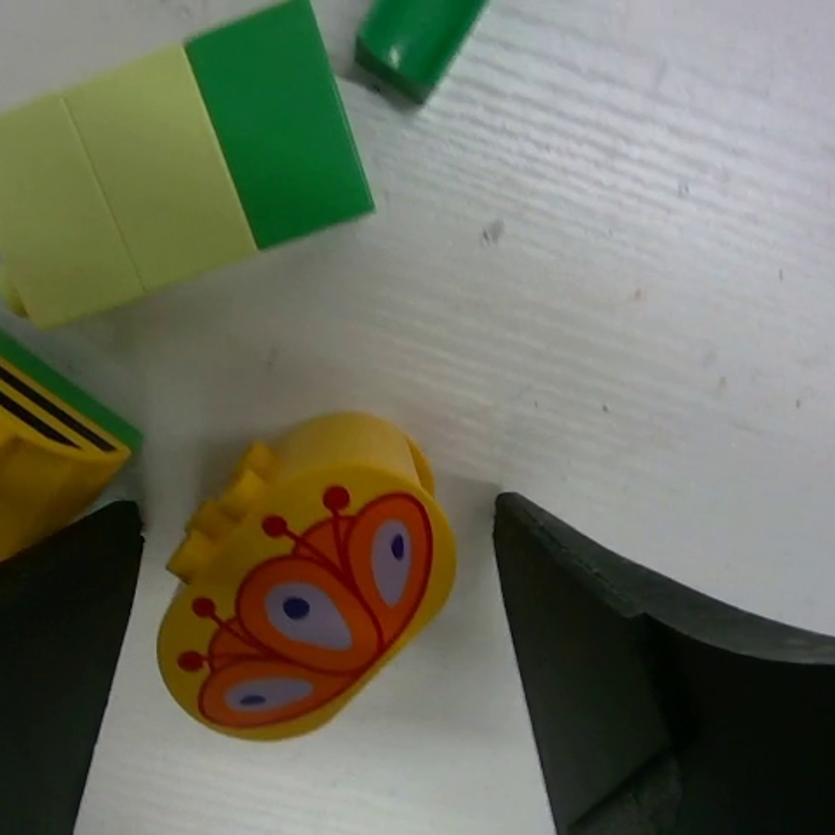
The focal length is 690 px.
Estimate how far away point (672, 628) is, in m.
0.076
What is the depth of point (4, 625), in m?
0.091
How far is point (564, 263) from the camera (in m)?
0.138
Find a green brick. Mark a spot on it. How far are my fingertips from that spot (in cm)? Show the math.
Where the fingertips would meet: pixel (316, 511), depth ≈ 14.9 cm
Green brick: pixel (261, 68), depth ≈ 9.8 cm
Ahead = object depth - fingertip depth = 9.8 - 14.9 = -5.1 cm
Right of the fingertips ≈ -0.6 cm
Down from the fingertips ≈ -7.0 cm
Total distance = sqrt(ahead^2 + right^2 + down^2) = sqrt((-5.1)^2 + (-0.6)^2 + (-7.0)^2) = 8.7 cm
